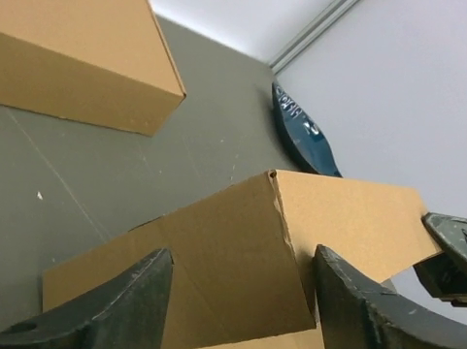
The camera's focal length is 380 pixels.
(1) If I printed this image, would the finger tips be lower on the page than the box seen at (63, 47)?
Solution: yes
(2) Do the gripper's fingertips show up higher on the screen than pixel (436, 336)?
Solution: yes
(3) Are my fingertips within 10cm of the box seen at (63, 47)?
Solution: no
